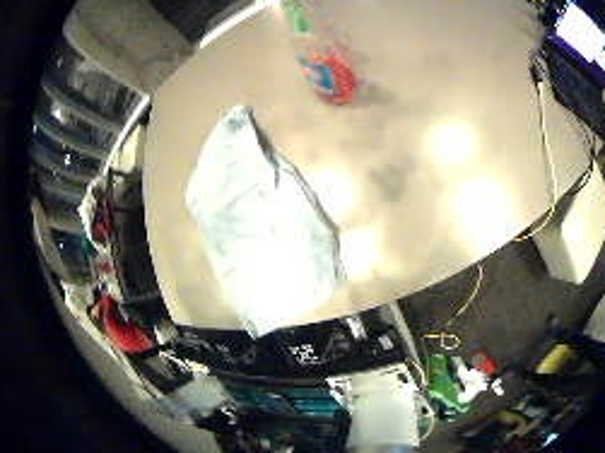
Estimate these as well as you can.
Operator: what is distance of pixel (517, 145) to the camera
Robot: ~150 mm
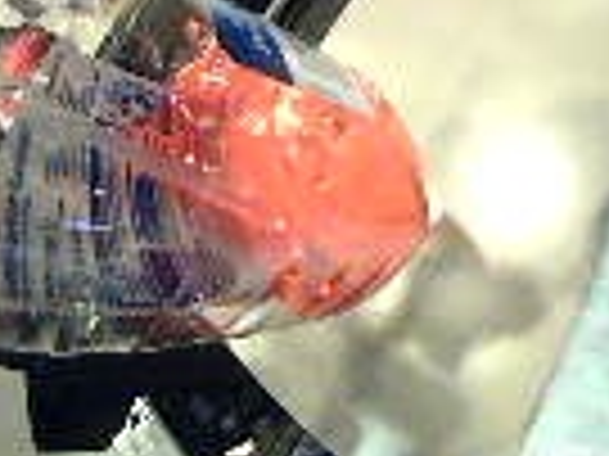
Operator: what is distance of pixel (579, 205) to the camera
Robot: ~196 mm
